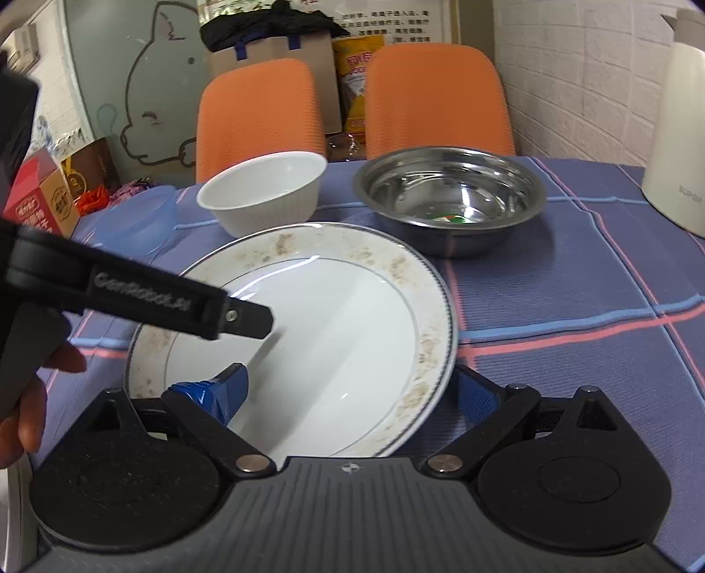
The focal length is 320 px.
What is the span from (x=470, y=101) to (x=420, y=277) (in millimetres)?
718

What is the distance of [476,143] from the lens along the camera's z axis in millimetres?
714

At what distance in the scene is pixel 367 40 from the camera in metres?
0.914

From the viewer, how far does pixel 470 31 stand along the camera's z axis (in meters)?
0.875

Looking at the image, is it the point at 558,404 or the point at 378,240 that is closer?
the point at 558,404

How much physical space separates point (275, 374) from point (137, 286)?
92 millimetres

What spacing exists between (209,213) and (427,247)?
24.2 centimetres

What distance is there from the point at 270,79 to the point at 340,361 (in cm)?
76.2

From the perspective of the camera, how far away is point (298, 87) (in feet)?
2.172

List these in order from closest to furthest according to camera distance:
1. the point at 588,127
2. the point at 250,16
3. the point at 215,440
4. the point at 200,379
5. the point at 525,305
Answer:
the point at 215,440 < the point at 200,379 < the point at 525,305 < the point at 588,127 < the point at 250,16

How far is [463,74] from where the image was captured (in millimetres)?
652

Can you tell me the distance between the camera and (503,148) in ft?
2.320

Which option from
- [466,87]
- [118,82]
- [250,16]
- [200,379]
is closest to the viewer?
[200,379]

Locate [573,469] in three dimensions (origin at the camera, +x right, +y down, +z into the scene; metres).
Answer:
(0.043, 0.035, 0.046)

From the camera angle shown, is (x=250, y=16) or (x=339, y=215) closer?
(x=339, y=215)

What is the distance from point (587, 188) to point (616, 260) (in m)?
0.136

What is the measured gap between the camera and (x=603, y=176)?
306mm

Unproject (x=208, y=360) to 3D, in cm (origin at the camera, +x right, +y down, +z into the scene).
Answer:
(-7.9, 4.0, 16.5)

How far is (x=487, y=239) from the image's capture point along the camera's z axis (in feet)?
0.631

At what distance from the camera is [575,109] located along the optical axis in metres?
0.543

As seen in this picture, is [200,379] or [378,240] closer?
[200,379]

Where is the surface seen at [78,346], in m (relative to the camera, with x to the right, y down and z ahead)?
(-0.224, 0.048, 0.196)

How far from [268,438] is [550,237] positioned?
241mm
